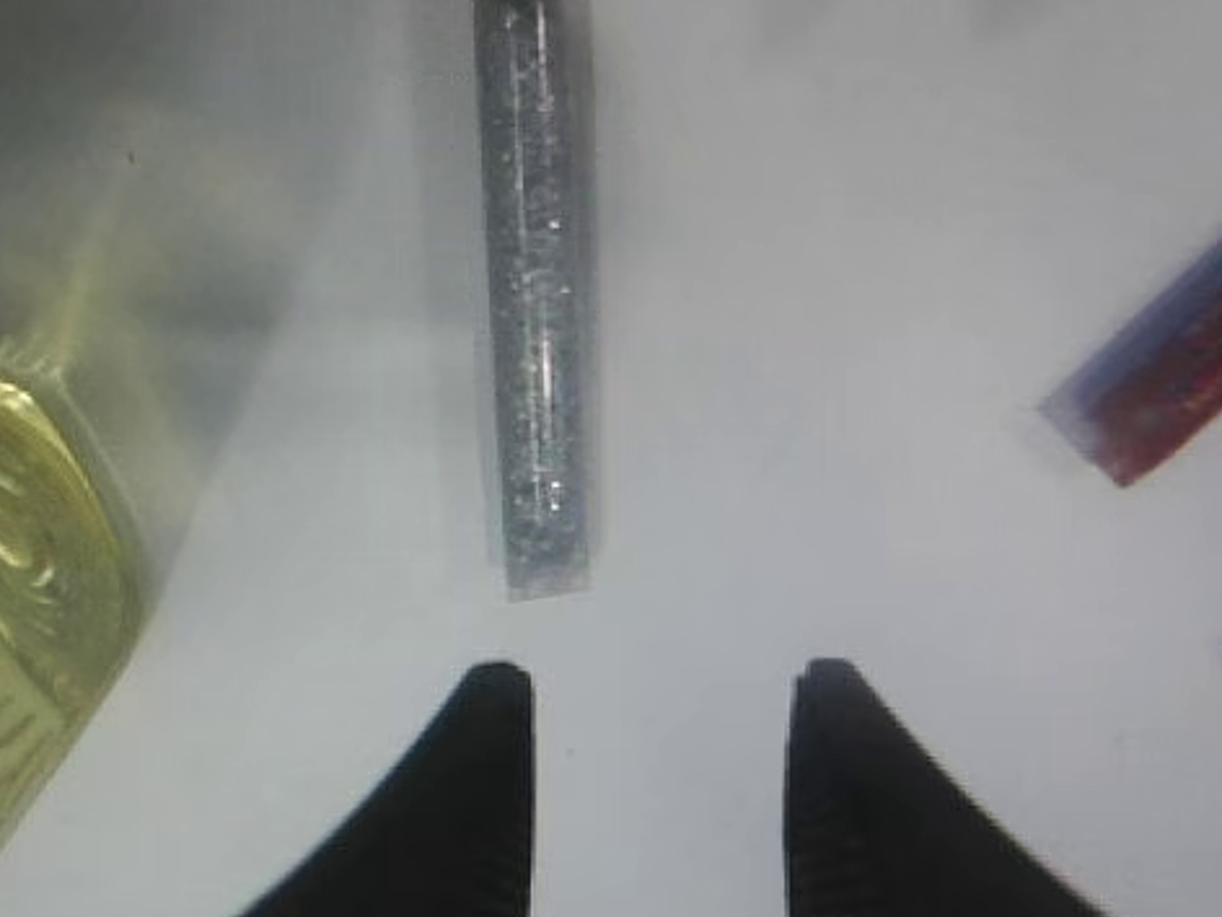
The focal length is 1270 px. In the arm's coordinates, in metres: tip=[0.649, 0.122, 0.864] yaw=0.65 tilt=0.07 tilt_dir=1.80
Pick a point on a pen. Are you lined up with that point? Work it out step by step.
Pen: pixel (529, 304)
Spot straight below the gripper: (638, 438)
Offset right in the picture ≈ -0.017 m
Offset up in the picture ≈ 0.023 m
Picture right, in the arm's axes = (cos(yaw), sin(yaw)) = (cos(0.65), sin(0.65)) = (0.796, 0.605)
Picture up, in the arm's axes = (-sin(yaw), cos(yaw)) = (-0.605, 0.796)
Move = offset right × picture right + offset up × picture up = -0.017 × (0.796, 0.605) + 0.023 × (-0.605, 0.796) = (-0.027, 0.008) m
New position = tip + move = (0.649, 0.122) + (-0.027, 0.008) = (0.622, 0.130) m
Distance to move = √((-0.027)² + 0.008²) = 0.028 m
Lined up (within 0.02 m)? 0.028 ≥ 0.02, so no
